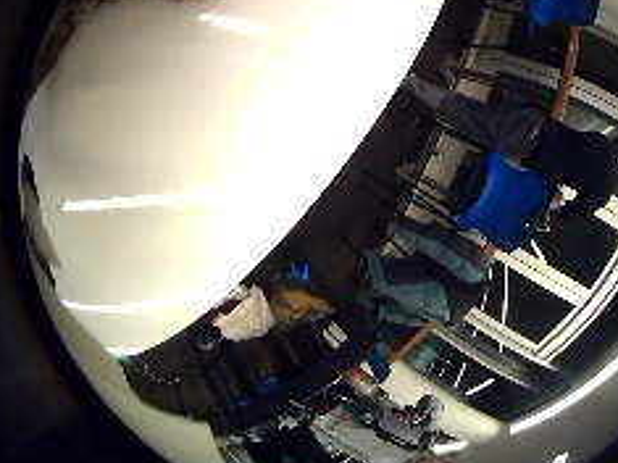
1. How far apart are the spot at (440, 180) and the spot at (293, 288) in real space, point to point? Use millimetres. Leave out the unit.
1981
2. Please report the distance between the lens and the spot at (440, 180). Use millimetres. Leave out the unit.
1901
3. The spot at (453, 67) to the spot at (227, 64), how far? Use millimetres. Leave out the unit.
2172
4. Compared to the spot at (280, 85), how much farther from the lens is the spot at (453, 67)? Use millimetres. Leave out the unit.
948
